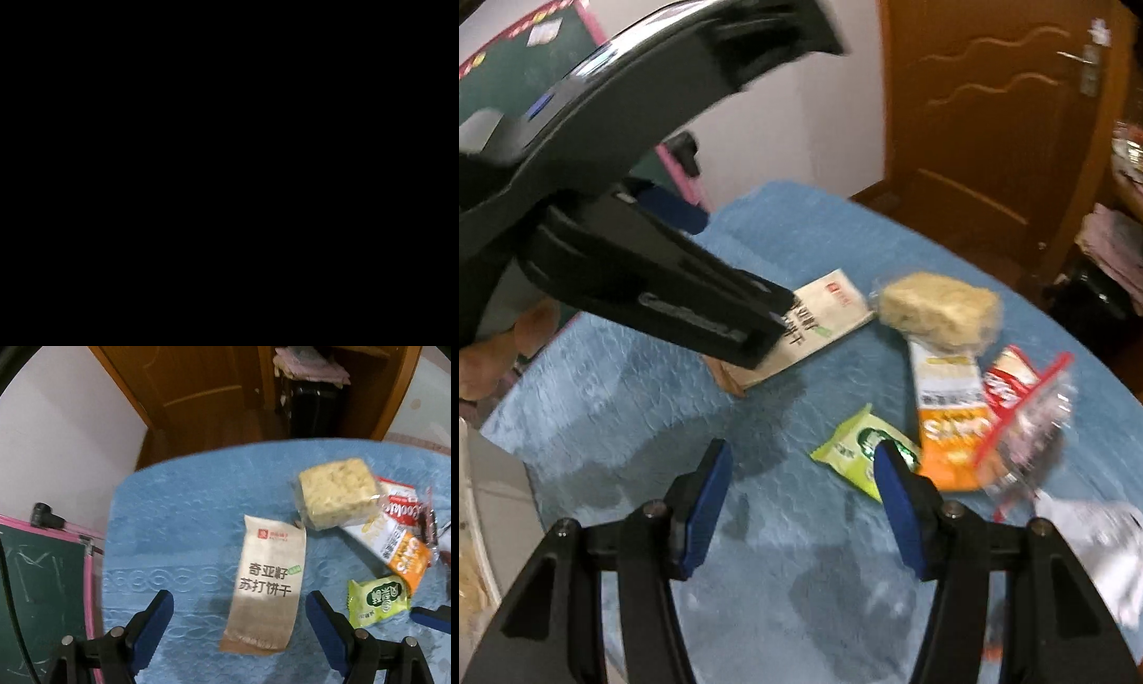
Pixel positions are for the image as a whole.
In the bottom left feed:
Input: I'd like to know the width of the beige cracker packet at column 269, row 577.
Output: 5.8 centimetres
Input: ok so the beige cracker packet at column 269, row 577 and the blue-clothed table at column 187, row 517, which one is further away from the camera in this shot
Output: The blue-clothed table
